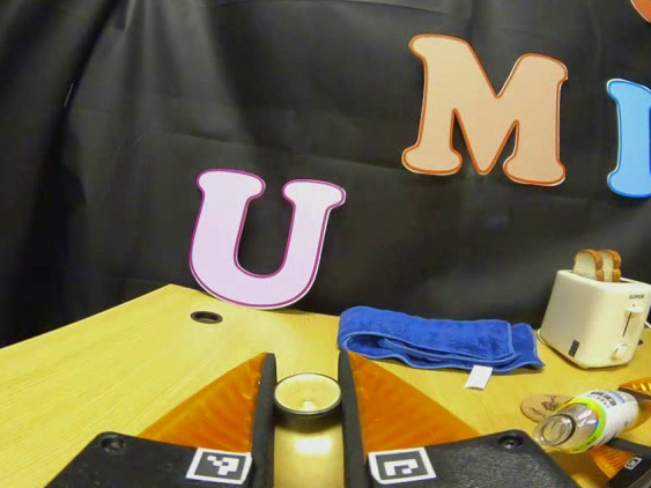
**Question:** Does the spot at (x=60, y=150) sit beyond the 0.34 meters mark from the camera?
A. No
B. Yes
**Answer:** B

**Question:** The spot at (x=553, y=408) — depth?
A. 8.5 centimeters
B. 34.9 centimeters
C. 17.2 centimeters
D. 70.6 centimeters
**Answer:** B

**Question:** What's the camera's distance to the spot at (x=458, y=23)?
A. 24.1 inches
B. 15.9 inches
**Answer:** A

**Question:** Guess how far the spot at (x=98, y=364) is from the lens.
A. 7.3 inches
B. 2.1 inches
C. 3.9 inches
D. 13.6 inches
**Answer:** D

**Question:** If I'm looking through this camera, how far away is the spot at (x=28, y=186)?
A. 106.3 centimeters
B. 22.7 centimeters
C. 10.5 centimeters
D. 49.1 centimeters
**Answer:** D

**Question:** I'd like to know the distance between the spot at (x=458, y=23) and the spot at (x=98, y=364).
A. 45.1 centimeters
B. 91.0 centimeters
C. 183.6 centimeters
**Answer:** B

